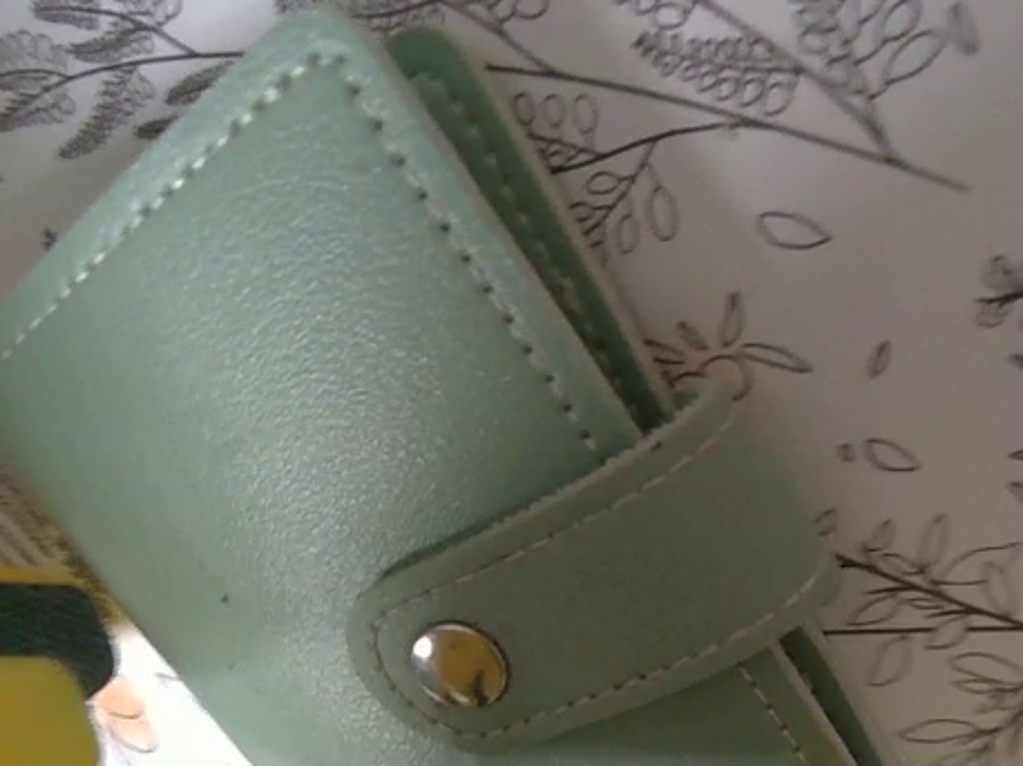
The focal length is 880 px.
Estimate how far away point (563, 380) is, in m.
0.079
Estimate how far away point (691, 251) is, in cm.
8.4
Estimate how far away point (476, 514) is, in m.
0.085
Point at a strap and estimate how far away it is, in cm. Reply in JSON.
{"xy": [586, 581], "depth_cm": 8.1}
